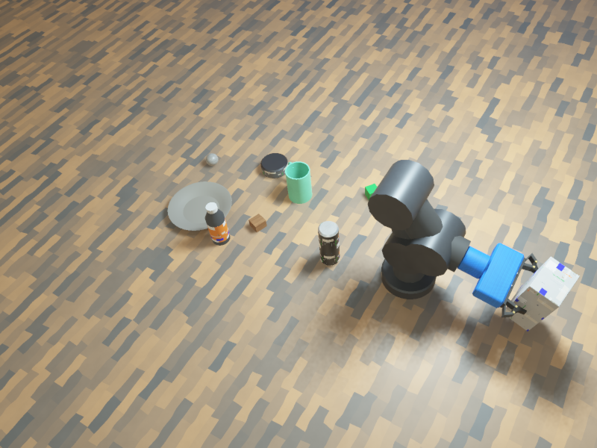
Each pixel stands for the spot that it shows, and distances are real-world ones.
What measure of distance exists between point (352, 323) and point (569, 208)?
0.710 m

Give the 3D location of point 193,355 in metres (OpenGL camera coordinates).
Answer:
(-0.257, -0.323, -1.328)

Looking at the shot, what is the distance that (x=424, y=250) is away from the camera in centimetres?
120.1

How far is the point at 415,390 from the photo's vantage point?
48.36 inches

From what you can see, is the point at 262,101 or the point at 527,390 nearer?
the point at 527,390

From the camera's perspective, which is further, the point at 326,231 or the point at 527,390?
the point at 326,231

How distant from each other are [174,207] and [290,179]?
1.207ft

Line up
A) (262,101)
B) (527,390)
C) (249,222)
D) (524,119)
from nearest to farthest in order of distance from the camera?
1. (527,390)
2. (249,222)
3. (524,119)
4. (262,101)

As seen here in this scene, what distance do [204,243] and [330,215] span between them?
1.218ft

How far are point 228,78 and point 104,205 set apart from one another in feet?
2.296

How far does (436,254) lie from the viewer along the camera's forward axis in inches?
46.88

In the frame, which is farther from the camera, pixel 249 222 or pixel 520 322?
pixel 249 222

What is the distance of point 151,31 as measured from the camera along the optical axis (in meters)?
2.291

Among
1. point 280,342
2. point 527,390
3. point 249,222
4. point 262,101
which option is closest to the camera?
point 527,390

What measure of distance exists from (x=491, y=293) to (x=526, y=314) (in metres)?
0.101

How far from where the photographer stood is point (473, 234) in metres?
1.488

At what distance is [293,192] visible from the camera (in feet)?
5.175

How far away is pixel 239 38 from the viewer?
220.3 cm

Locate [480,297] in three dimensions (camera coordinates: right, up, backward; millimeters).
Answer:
(403, -162, -1197)

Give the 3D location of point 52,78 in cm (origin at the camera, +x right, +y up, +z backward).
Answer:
(-96.9, 57.5, -213.5)

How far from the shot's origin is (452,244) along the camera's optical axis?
1210 millimetres

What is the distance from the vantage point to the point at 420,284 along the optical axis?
4.469ft

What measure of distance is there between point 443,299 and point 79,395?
91.8 cm
